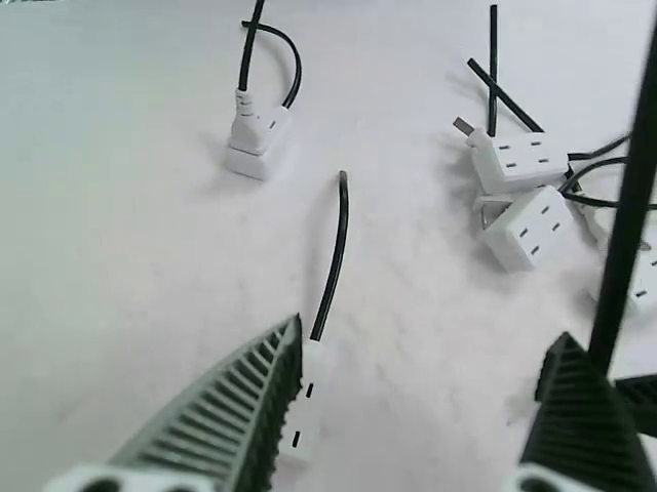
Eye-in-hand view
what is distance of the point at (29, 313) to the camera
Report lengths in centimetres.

25.7

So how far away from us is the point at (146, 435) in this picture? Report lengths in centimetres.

8.4

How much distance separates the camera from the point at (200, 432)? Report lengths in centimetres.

8.6

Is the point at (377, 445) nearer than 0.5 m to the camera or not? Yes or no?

yes

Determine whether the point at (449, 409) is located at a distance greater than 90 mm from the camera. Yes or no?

yes

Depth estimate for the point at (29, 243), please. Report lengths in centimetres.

28.0

